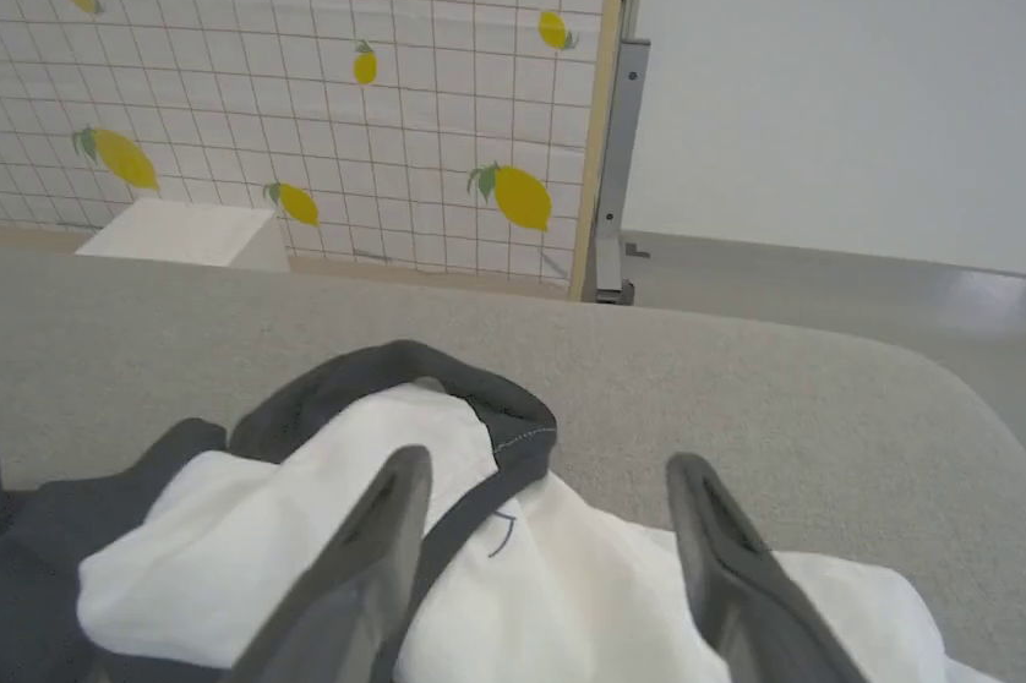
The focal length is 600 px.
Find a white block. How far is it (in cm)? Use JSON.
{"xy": [163, 231], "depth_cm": 84.7}
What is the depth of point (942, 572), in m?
0.270
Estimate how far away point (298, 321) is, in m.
0.363
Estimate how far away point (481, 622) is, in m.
0.201
